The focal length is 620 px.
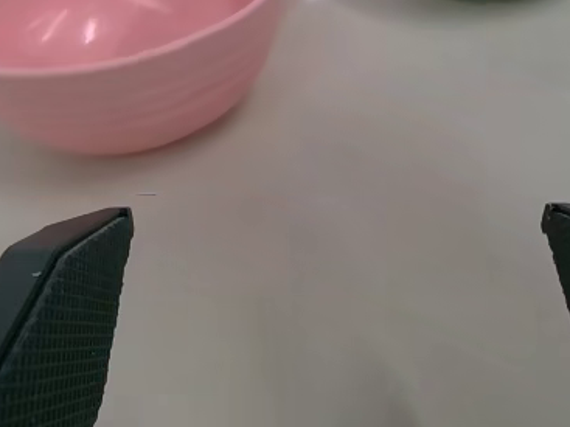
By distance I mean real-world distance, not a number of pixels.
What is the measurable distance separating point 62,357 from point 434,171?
167 mm

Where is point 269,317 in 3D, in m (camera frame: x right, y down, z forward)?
(-0.004, 0.030, 0.181)

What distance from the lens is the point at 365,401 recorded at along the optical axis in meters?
0.158

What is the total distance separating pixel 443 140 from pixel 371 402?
111 millimetres

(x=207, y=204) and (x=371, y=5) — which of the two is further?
(x=371, y=5)

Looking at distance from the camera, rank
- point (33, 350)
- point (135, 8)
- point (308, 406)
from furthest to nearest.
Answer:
point (135, 8)
point (308, 406)
point (33, 350)

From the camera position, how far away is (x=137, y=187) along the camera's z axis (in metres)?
0.227

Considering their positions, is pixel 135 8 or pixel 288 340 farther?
pixel 135 8

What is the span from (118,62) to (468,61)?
153 mm

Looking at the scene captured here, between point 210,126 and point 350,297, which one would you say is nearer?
point 350,297

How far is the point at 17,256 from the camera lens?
0.250ft

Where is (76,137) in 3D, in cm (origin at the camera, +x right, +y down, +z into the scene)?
(-7.5, -2.8, 22.1)

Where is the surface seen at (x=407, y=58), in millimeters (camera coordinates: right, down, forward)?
(55, -70, 273)

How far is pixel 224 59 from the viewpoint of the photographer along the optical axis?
0.710 feet

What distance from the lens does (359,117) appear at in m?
0.246

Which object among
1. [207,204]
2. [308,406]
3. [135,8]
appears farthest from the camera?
[135,8]

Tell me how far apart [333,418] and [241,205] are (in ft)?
0.279

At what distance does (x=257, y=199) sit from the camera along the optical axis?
0.217 meters

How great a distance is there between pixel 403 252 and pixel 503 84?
102mm

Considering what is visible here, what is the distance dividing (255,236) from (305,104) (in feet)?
0.248

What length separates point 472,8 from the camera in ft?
0.979

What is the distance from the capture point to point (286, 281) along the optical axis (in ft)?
0.624

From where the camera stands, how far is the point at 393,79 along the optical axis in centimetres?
26.2
